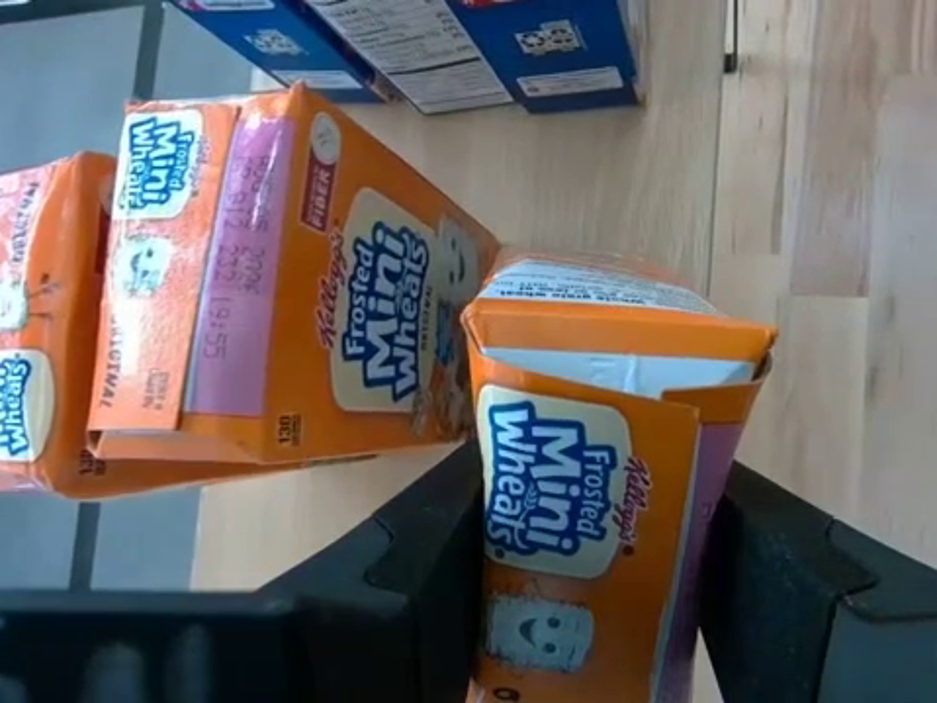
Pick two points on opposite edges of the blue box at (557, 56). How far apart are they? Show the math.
True size ≈ 4.8 cm
Opposite edges: (486, 56), (642, 56)
Size in the image = 642 - 486 = 156 px
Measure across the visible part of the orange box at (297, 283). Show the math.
True size ≈ 7.0 cm
Opposite edges: (279, 460), (318, 94)
Size in the image = √((318 - 279)² + (460 - 94)²) = 368 px
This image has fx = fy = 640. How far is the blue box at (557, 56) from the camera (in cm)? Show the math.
Depth = focal length × true size / size in the image = 640 × 4.8 / 156 = 19.7 cm
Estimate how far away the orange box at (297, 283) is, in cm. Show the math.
Depth = focal length × true size / size in the image = 640 × 7.0 / 368 = 12.2 cm
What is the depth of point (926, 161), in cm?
32.2
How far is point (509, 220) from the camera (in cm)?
22.9
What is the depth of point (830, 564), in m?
0.06
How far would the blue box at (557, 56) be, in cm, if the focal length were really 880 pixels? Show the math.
Depth = focal length × true size / size in the image = 880 × 4.8 / 156 = 27.1 cm
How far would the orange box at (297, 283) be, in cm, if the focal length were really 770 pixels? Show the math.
Depth = focal length × true size / size in the image = 770 × 7.0 / 368 = 14.6 cm
